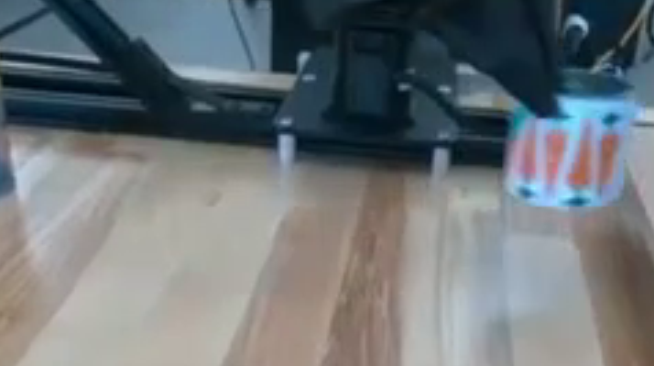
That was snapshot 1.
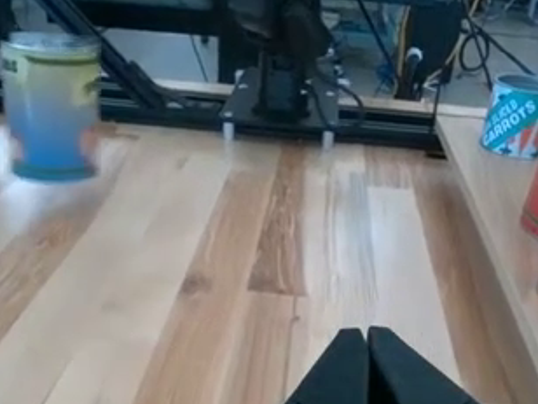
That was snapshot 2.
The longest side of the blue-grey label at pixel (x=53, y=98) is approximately ten centimetres.
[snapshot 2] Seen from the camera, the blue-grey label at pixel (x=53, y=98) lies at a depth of forty-five centimetres.
